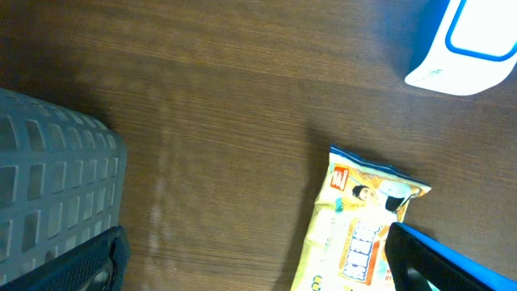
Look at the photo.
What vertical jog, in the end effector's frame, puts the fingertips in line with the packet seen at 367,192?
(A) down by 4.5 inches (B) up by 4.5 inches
A
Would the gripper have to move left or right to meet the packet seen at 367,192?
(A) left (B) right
B
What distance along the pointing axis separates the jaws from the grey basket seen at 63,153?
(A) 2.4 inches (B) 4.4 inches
B
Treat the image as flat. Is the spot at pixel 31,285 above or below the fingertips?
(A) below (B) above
A
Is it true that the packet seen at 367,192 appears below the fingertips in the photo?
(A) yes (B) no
B
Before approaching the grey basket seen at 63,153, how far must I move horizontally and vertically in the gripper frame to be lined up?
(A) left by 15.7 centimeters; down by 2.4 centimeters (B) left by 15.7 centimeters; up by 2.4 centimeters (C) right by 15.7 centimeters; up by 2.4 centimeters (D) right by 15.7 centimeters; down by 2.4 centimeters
A
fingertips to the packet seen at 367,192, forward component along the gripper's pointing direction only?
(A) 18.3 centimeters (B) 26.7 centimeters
A
